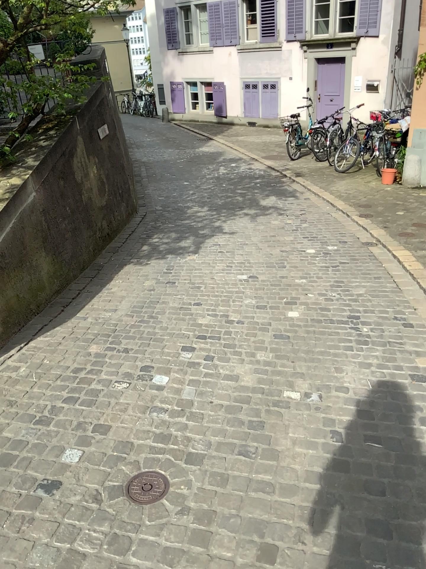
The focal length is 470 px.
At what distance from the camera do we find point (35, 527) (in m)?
1.80

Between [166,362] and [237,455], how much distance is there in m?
0.93

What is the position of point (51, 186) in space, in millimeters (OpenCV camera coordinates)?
(-1411, -801, 4129)

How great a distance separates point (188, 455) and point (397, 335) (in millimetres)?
1865

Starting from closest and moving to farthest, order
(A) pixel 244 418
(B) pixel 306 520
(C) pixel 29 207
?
(B) pixel 306 520 → (A) pixel 244 418 → (C) pixel 29 207

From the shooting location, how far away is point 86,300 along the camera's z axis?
3.93m

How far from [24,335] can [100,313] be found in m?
0.60

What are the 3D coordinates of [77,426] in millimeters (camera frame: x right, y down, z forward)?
(-675, 744, 2365)

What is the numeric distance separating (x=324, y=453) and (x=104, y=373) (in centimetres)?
136

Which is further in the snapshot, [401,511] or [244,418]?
[244,418]

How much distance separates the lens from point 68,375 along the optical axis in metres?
2.81

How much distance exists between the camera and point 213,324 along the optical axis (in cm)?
348

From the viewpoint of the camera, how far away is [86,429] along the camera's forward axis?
2350mm

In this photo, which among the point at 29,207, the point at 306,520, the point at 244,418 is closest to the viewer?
the point at 306,520

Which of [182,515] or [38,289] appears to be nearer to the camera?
[182,515]

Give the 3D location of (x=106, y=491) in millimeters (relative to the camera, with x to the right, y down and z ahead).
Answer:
(-441, 888, 1969)

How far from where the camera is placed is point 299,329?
340 cm

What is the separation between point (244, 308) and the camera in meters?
3.74

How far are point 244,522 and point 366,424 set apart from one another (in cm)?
88

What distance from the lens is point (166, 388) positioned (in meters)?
2.68

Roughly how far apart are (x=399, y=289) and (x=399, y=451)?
2.24 m

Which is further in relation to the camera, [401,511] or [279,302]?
[279,302]

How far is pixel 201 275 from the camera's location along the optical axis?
4.48 meters
